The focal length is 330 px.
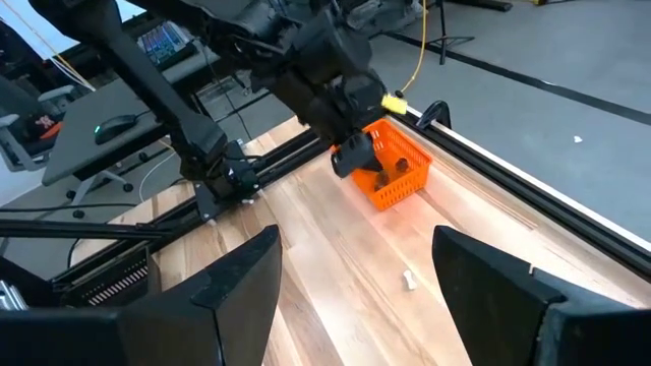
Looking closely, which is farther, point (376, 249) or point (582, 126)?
point (582, 126)

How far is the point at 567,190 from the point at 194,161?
1.492 metres

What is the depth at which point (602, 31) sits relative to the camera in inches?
82.01

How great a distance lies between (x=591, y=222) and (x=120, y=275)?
72.0cm

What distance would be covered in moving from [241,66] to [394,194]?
0.281 m

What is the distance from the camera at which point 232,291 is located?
0.209 ft

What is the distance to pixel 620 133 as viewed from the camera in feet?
4.941

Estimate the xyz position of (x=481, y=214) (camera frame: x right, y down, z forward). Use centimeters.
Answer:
(21.1, 4.4, 46.1)

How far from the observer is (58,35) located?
90.97 inches

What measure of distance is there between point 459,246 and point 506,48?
2672 millimetres

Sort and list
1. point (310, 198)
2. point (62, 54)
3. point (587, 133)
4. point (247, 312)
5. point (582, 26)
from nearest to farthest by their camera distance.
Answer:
1. point (247, 312)
2. point (310, 198)
3. point (587, 133)
4. point (582, 26)
5. point (62, 54)

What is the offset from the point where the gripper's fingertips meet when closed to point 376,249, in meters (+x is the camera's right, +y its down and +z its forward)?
(0.055, 0.078, 0.366)

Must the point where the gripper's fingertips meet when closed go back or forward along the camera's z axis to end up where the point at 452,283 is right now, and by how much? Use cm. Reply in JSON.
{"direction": "back", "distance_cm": 1.8}

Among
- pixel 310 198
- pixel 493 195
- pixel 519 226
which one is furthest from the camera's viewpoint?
pixel 310 198

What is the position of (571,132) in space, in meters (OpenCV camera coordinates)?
(1.172, -0.246, 1.598)

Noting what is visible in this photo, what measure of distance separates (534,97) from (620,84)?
0.398 m

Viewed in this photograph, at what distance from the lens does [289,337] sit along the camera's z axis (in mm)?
423

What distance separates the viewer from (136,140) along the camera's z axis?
0.897 metres

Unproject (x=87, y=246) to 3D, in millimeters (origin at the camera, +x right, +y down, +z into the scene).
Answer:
(-511, 133, 683)

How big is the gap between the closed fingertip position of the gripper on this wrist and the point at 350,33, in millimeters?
314

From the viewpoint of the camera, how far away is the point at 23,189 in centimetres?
272.0

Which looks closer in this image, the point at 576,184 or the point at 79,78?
the point at 576,184

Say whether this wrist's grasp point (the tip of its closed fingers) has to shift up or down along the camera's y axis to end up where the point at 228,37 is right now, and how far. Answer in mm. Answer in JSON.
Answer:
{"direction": "up", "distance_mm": 179}

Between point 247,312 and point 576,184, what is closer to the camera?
point 247,312

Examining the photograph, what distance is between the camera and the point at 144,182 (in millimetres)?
2430

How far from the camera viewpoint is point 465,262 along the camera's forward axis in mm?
84

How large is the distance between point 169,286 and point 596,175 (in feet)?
5.432
